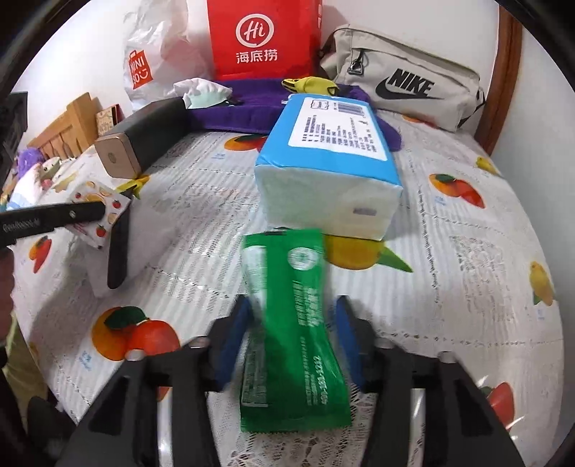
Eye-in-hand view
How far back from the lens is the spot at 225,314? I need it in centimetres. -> about 12 cm
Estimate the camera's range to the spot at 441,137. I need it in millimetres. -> about 305 mm
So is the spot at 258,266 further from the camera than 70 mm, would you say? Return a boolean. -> true
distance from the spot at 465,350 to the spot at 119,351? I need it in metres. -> about 0.23 m
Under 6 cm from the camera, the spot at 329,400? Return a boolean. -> false
